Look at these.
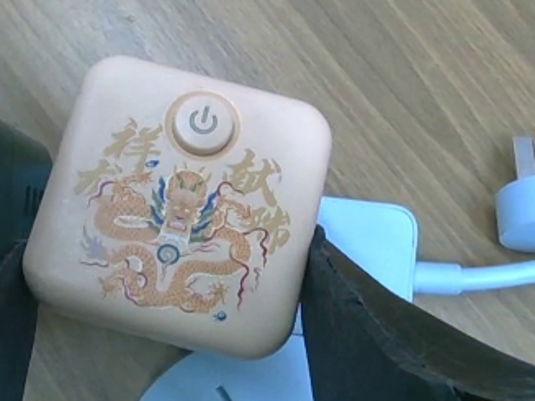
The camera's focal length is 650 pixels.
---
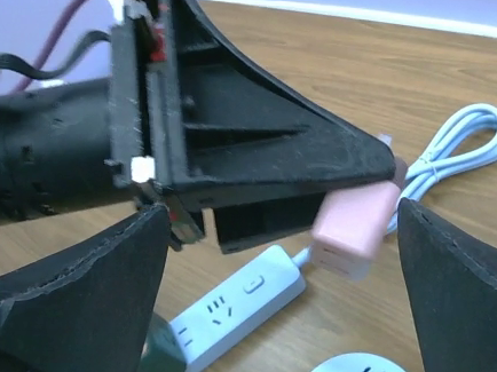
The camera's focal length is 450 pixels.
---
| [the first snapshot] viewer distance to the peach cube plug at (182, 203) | 0.131m |
